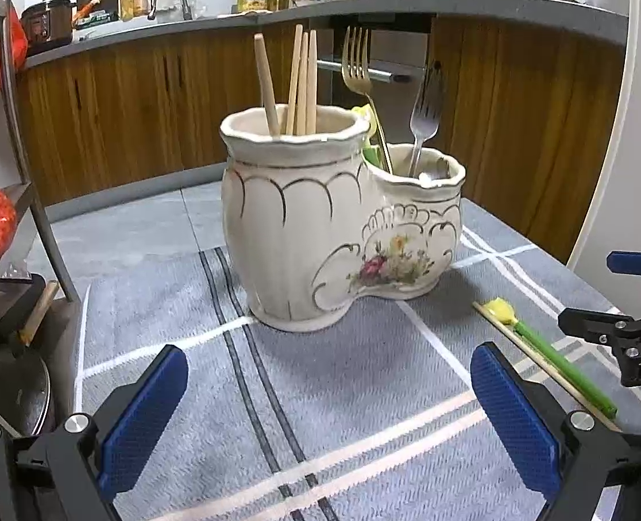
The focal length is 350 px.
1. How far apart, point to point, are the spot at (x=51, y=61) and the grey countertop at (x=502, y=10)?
154.7 centimeters
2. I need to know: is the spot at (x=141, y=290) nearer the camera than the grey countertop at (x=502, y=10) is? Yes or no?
Yes
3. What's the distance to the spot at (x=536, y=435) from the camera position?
6.6 centimeters
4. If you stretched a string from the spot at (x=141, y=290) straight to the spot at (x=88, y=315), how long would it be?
5.1 centimeters
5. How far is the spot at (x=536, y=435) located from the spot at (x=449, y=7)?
64.9 centimeters
